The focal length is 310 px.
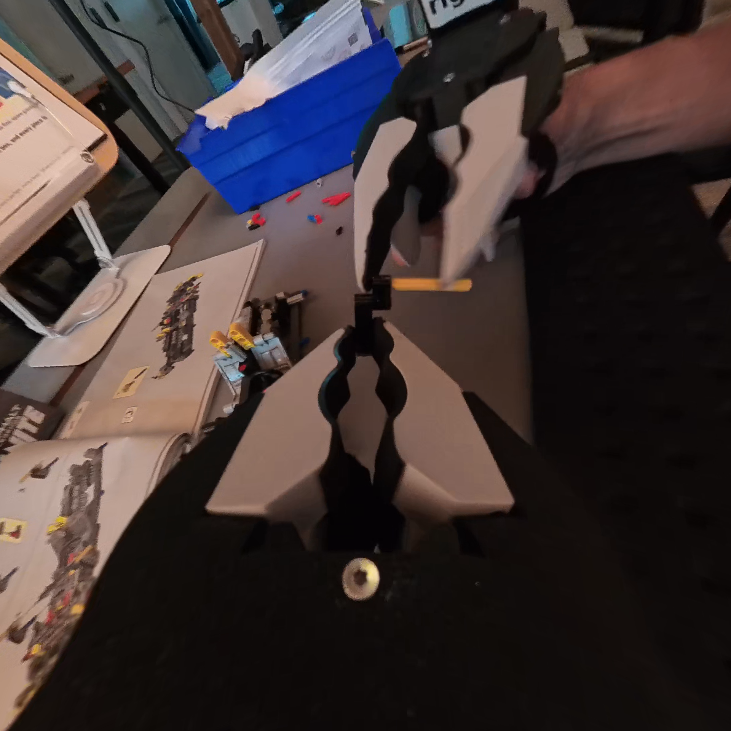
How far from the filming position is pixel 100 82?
1464 millimetres

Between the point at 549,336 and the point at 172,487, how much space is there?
0.637 feet

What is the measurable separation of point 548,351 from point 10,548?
16.74 inches

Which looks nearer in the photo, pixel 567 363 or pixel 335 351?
pixel 335 351

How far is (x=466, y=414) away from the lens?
8.8 centimetres

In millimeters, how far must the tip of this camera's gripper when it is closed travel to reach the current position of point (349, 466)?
91

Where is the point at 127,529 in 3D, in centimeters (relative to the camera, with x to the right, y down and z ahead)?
(-4.7, 3.2, 6.0)

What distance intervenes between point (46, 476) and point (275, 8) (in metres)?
6.838

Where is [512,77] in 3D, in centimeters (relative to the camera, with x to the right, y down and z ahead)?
(6.5, -12.8, 13.6)

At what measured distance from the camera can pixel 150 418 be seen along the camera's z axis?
11.21 inches

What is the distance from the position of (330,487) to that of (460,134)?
16.2 centimetres

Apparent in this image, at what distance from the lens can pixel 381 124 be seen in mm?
169

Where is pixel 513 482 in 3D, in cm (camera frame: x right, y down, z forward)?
(3.4, 2.7, 6.9)

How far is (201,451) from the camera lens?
0.076 metres

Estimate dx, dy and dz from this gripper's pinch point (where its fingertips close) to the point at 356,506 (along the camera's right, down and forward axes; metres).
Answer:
(-0.005, 0.099, 0.031)

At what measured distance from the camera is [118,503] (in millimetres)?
231

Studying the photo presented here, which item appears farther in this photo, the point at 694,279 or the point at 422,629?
the point at 694,279

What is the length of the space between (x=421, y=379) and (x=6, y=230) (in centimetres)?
45.0

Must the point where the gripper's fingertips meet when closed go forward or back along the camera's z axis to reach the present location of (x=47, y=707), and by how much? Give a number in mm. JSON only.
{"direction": "back", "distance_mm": 112}

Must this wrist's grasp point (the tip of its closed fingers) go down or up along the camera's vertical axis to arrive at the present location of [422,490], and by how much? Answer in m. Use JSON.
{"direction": "down", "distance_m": 0.042}

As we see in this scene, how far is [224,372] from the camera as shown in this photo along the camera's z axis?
24.0cm

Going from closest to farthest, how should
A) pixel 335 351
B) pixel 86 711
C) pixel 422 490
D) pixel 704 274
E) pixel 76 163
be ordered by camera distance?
pixel 86 711 < pixel 422 490 < pixel 335 351 < pixel 704 274 < pixel 76 163

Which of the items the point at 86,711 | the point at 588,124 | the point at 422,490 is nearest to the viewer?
the point at 86,711

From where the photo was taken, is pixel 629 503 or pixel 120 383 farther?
pixel 120 383

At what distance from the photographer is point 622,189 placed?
21.5cm

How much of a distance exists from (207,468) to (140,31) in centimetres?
606.8

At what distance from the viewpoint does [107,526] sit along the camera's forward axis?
0.226m
